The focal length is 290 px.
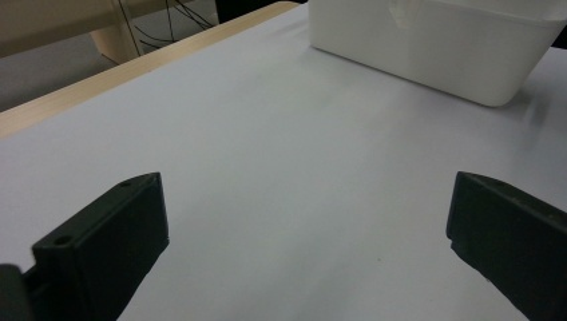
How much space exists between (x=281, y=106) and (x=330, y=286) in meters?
0.206

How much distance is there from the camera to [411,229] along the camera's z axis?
0.717 ft

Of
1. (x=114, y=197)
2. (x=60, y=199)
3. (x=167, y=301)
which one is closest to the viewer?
(x=114, y=197)

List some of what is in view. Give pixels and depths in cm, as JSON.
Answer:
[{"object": "white tray", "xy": [427, 46], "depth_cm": 31.7}]

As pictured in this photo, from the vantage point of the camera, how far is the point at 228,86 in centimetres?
36.1

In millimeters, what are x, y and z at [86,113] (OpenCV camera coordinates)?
(-217, -53, 317)

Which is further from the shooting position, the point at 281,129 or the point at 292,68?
the point at 292,68

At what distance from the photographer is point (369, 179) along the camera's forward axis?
0.832 ft

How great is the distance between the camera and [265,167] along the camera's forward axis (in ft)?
0.861

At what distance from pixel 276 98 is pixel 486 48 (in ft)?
0.724

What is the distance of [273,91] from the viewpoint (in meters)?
0.352

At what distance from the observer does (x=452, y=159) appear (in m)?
0.271

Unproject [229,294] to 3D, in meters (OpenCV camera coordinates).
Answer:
(-0.034, 0.084, 0.182)

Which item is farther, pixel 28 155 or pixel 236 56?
pixel 236 56

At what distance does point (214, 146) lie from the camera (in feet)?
0.925

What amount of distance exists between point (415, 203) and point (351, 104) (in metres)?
0.141

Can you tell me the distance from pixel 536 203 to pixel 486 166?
0.231 m

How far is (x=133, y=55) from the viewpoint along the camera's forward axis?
155.7 cm
